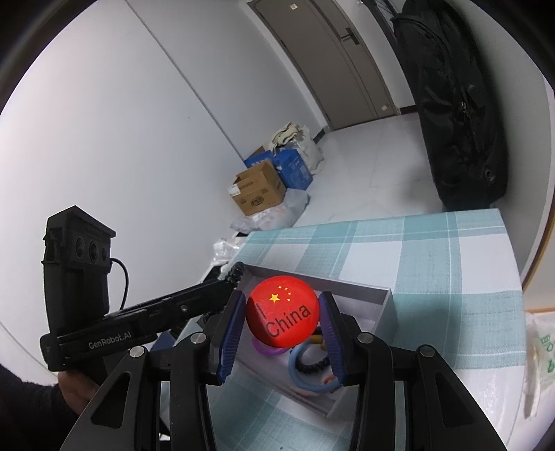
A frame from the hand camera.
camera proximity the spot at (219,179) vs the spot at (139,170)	the spot at (139,170)
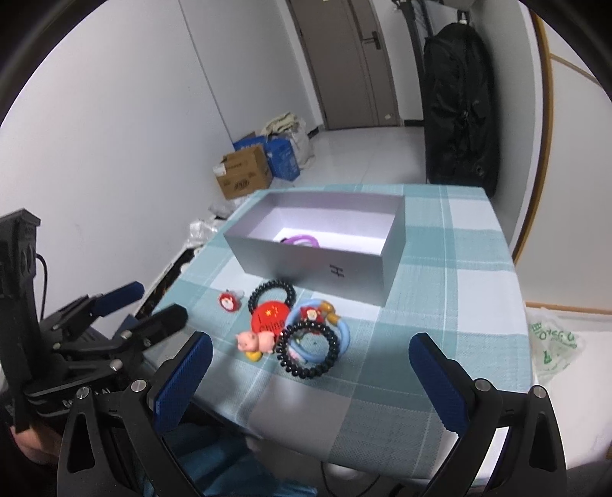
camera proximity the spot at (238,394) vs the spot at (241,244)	the spot at (238,394)
